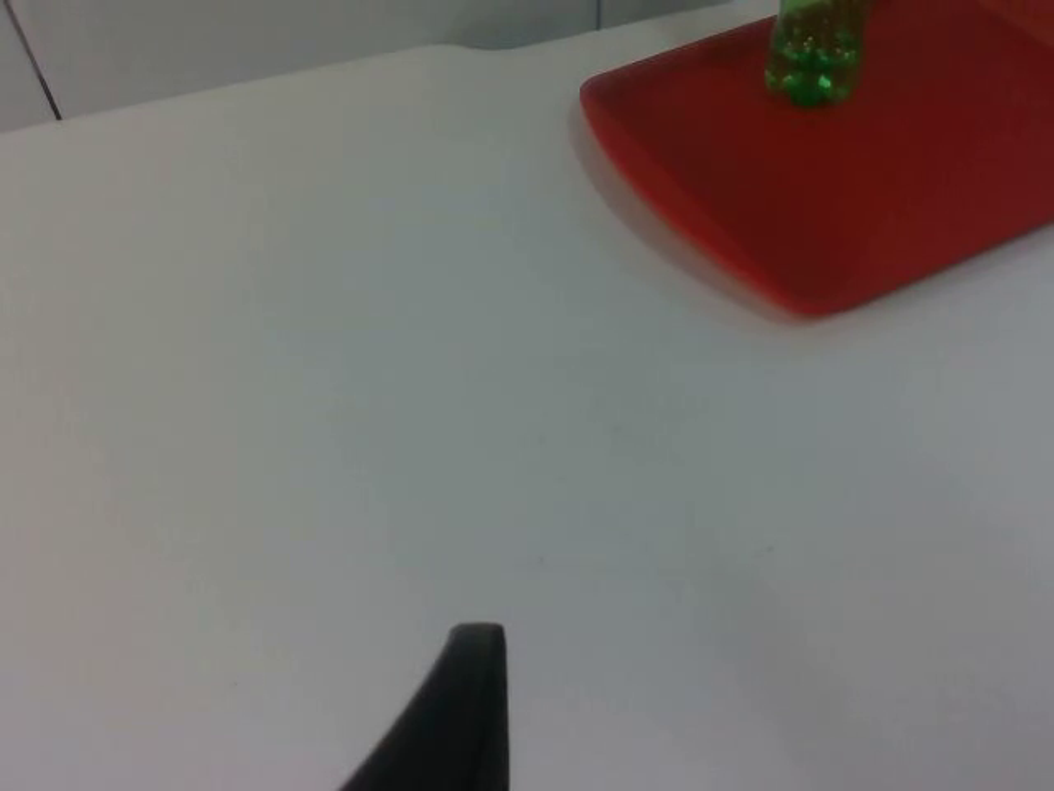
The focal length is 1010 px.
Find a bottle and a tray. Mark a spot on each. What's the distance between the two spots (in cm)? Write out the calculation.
Bottle: pixel (817, 37), depth ≈ 63.9 cm
Tray: pixel (840, 205), depth ≈ 60.8 cm
Offset in the image plane ≈ 11.2 cm
Depth offset = 63.9 - 60.8 = 3.1 cm
Straight-line distance = sqrt(offset in the image plane^2 + depth offset^2) = sqrt(11.2^2 + 3.1^2) = 11.6 cm
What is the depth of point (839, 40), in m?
0.64
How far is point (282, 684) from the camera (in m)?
0.42
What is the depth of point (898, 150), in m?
0.64
